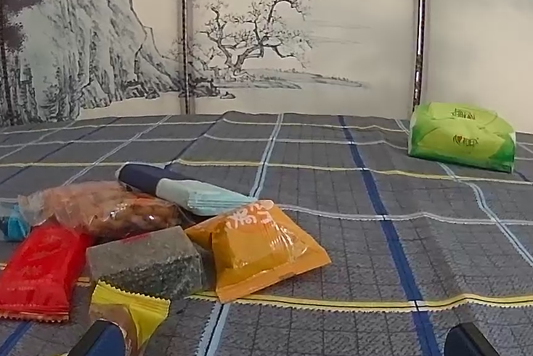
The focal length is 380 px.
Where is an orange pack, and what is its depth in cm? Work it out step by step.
Position in the image: (259, 247)
Edges: (243, 207), (272, 283)
Apparent size = √((272 - 243)² + (283 - 207)²) = 81 px
Actual size ≈ 4.7 cm
Distance = focal length × actual size / apparent size = 380 × 4.7 / 81 = 22.0 cm
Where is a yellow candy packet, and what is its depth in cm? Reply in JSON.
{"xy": [139, 313], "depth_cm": 16.0}
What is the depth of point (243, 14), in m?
0.72
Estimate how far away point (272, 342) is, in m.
0.17
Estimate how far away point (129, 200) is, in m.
0.26
